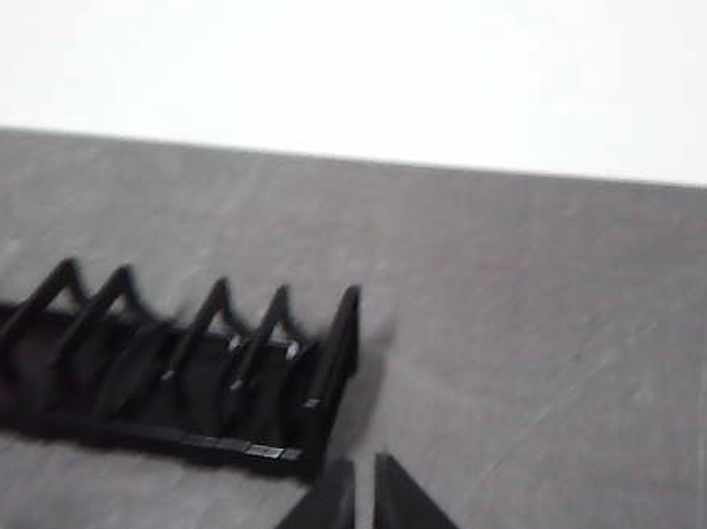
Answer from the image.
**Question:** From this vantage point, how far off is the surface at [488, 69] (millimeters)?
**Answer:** I'd estimate 748 mm.

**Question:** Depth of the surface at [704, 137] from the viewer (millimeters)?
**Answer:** It's about 746 mm away.

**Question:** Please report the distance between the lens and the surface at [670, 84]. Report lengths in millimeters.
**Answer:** I'd say 723 mm.

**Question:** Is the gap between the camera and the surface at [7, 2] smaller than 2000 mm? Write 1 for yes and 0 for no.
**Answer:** 1

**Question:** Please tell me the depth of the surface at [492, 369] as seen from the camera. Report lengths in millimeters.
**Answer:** Maybe 556 mm.

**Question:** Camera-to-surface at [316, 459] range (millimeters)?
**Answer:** Somewhere near 452 mm.

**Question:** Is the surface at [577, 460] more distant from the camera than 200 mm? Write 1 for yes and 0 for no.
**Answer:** 1

